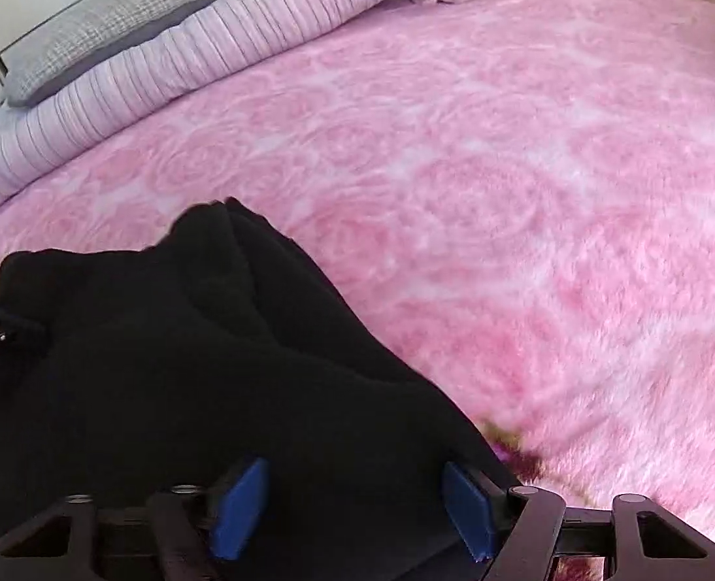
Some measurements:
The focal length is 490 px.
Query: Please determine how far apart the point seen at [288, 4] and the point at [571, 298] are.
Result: 0.633 m
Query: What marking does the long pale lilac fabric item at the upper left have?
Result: It has thin dark stripes running across it.
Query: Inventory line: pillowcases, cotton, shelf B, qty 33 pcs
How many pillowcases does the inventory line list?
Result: 33 pcs
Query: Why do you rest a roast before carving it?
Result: So it keeps its juices
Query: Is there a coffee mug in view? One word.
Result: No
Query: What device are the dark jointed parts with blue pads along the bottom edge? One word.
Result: Gripper
